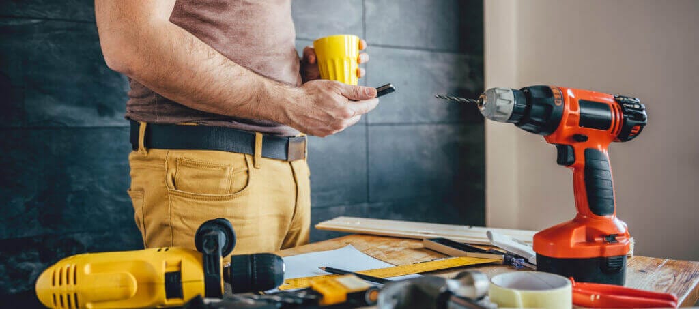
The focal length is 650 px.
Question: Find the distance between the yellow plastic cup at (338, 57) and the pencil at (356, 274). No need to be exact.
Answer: roughly 41 cm

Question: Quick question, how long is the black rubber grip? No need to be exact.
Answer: roughly 9 cm

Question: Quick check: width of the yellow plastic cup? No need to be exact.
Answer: roughly 8 cm

